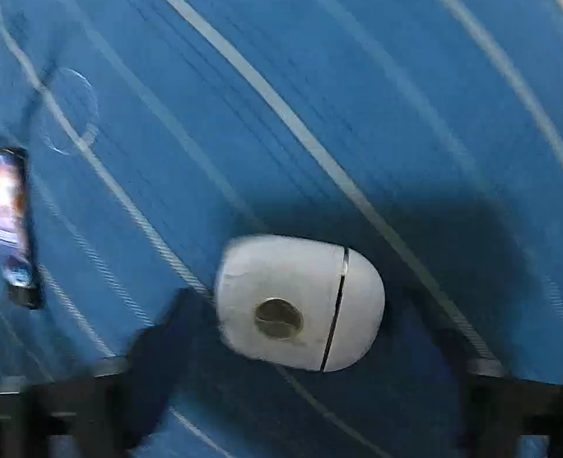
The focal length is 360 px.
Query: What distance separates the point at [357, 202] from the camera?
(A) 11 inches
(B) 5 inches
Result: B
Query: From where the camera sits, does the point at [481, 274] lie nearer than the point at [431, 16]?
(A) Yes
(B) No
Result: B
Query: How far away does the point at [154, 177] sit from the point where this was shot?
(A) 2 inches
(B) 1 inch
(C) 5 inches
Result: C
Query: Need depth of the point at [481, 334] from the camera.
(A) 17 inches
(B) 9 inches
(C) 5 inches
Result: C
Query: Going by depth from the camera, is the point at [272, 289] the nearer one relative to the point at [84, 261]?
(A) Yes
(B) No
Result: A
